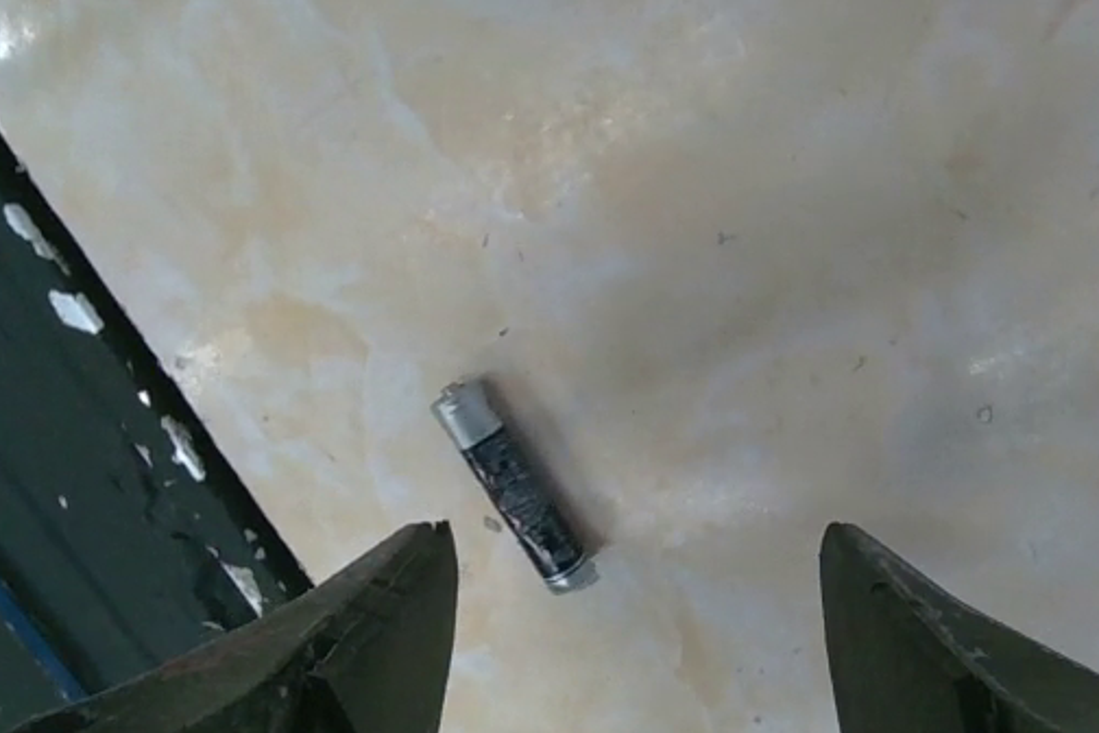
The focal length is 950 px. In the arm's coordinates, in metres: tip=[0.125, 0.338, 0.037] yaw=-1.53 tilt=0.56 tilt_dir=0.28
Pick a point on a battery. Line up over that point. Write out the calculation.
Battery: pixel (517, 491)
Where the gripper would land: (655, 485)
Error right in the image ≈ -0.025 m
Error up in the image ≈ -0.001 m
Image right, in the arm's axes = (cos(yaw), sin(yaw)) = (cos(-1.53), sin(-1.53)) = (0.041, -0.999)
Image up, in the arm's axes = (-sin(yaw), cos(yaw)) = (0.999, 0.041)
Move = error right · image right + error up · image up = -0.025 · (0.041, -0.999) + (-0.001) · (0.999, 0.041) = (-0.002, 0.025) m
Target = tip + move = (0.125, 0.338) + (-0.002, 0.025) = (0.123, 0.363) m
Length of the move = √((-0.002)² + 0.025²) = 0.025 m
Lined up already (within 0.02 m)? 0.025 ≥ 0.02, so no
